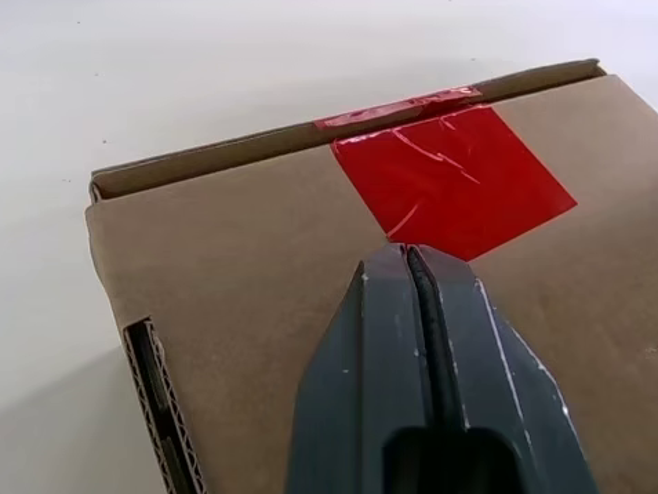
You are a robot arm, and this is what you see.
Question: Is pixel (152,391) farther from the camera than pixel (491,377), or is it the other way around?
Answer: pixel (152,391)

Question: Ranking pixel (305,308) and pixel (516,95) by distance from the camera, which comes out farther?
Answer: pixel (516,95)

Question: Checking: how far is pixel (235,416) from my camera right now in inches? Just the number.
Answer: 3

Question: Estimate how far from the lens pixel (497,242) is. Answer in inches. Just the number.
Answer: 5

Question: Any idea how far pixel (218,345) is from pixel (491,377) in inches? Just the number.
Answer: 2

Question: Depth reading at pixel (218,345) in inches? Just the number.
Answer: 4

